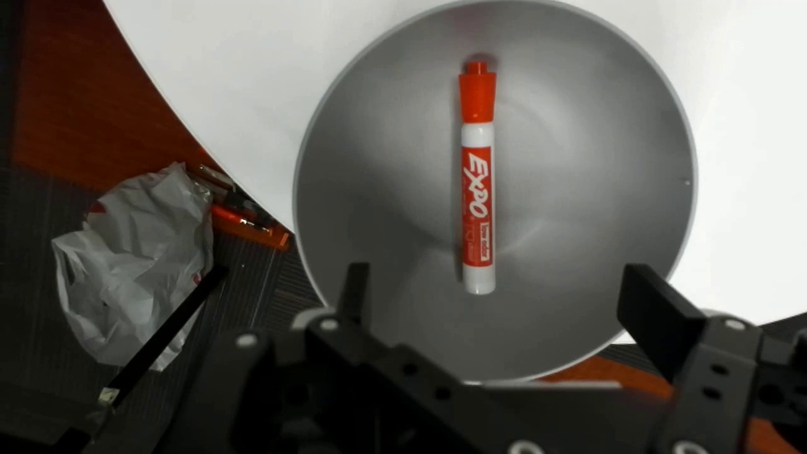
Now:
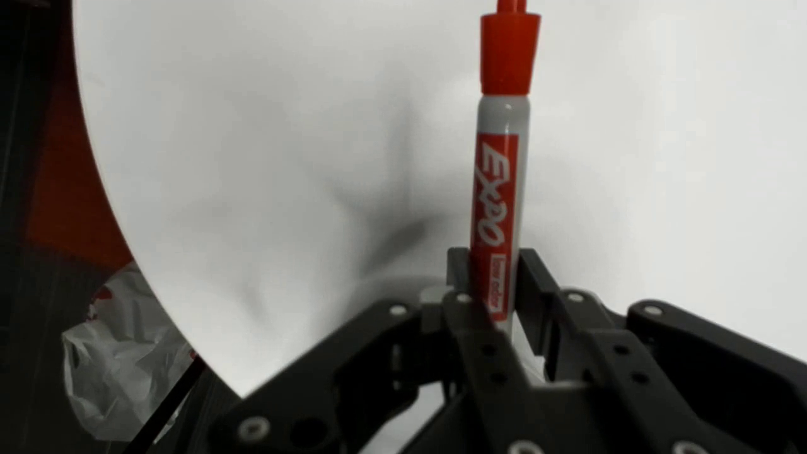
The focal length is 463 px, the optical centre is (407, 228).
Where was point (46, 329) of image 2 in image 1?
[42, 262]
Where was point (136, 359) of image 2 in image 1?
[135, 275]
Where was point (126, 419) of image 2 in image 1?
[129, 344]
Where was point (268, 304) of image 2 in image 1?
[276, 52]
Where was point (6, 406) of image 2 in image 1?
[7, 345]
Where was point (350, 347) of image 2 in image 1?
on the gripper
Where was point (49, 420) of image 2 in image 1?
[52, 359]
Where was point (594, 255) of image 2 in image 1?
out of view
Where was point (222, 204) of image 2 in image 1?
out of view
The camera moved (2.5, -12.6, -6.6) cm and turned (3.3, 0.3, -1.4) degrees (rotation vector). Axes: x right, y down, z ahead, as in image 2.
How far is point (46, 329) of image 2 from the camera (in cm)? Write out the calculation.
In image 1: (42, 262)
Lens distortion: small
With the camera's turn undone = (42, 262) rotated by (-3.3, -0.3, 1.4) degrees = (35, 280)
Disparity in y = 280 - 329 = -49 px
Pixels from centre = 280 - 228 = 52 px
Depth = (focal length * move down - pixels from centre * move ahead) / disparity = (463 * (-12.6) - 52 * (-6.6)) / (-49) = (-5833.8 - (-343.2)) / (-49) = -5490.6 / (-49) = 112.1 cm
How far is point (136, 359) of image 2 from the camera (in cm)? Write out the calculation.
In image 1: (135, 275)
Lens distortion: small
With the camera's turn undone = (135, 275) rotated by (-3.3, -0.3, 1.4) degrees = (128, 296)
Disparity in y = 296 - 359 = -63 px
Pixels from centre = 296 - 228 = 68 px
Depth = (focal length * move down - pixels from centre * move ahead) / disparity = (463 * (-12.6) - 68 * (-6.6)) / (-63) = (-5833.8 - (-448.8)) / (-63) = -5385 / (-63) = 85.5 cm
